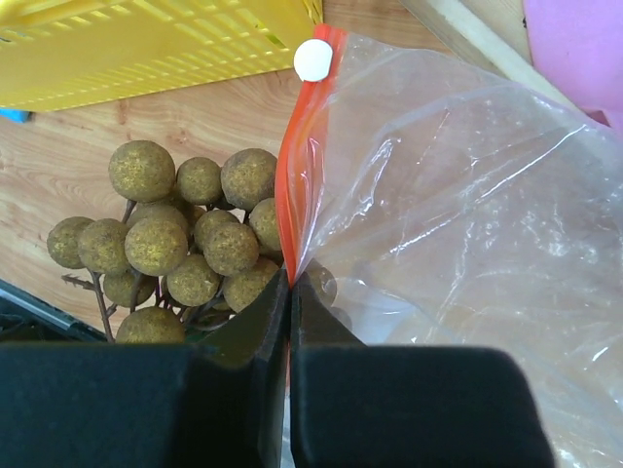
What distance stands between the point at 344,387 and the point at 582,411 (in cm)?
36.1

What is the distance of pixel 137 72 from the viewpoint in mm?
334

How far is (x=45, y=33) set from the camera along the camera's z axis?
0.231 meters

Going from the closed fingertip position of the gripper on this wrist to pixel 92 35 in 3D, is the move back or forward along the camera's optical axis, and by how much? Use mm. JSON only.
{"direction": "forward", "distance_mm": 92}

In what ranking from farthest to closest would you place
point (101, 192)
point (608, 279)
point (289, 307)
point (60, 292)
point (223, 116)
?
point (60, 292) → point (101, 192) → point (223, 116) → point (608, 279) → point (289, 307)

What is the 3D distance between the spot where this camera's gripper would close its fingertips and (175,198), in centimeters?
7.4

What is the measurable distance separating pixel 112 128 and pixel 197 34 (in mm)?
259

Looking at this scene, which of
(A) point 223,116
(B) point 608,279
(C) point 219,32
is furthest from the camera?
(A) point 223,116

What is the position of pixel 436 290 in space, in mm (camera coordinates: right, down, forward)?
(109, 50, 322)

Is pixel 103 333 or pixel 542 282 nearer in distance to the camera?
pixel 542 282

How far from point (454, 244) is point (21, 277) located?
0.578 meters

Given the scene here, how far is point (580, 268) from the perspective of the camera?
286 mm

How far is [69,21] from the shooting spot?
21.7cm

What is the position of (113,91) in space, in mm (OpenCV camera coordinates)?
(-205, -147, 394)

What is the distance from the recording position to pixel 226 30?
25.6 cm

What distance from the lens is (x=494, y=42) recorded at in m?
0.276

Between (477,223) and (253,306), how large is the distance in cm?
26.0

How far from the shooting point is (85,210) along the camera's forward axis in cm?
48.6

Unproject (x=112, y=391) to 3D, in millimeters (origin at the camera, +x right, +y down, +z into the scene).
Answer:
(-16, 13, 31)

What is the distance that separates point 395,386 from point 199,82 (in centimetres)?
41.8

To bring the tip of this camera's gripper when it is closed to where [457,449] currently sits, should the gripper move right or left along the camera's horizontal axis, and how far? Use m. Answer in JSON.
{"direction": "right", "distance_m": 0.018}

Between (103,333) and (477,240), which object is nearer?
(477,240)

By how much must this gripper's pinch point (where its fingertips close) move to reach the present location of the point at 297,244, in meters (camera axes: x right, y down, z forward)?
(0.003, -0.015, -0.018)

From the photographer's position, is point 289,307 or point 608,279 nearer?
point 289,307

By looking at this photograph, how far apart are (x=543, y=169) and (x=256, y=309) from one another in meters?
0.281

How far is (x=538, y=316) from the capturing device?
0.972ft

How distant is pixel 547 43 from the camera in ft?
0.990
